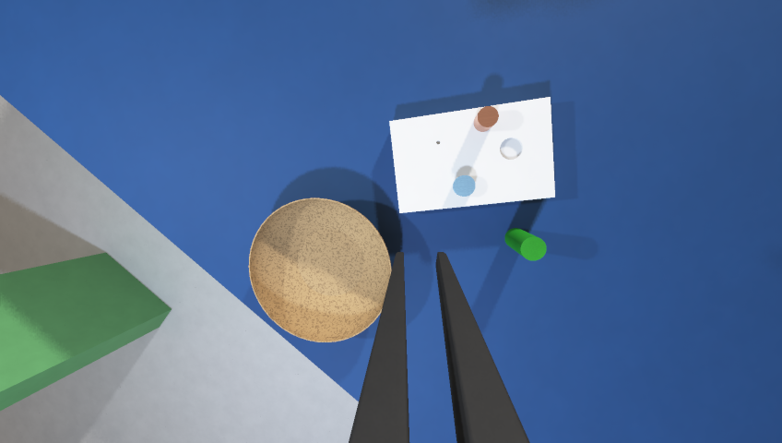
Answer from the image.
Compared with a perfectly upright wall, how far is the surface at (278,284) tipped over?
About 51°
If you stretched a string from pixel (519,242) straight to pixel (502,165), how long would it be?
About 3in
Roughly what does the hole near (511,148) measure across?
About 1in
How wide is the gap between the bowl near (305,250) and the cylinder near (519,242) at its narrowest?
About 5in
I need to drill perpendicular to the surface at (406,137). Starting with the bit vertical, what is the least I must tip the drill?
About 0°
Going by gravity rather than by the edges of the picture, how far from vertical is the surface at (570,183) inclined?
About 90°
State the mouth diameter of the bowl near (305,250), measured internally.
About 6in
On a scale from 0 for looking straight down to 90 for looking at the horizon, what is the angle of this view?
About 10°
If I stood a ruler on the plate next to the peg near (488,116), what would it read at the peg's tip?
About 1in
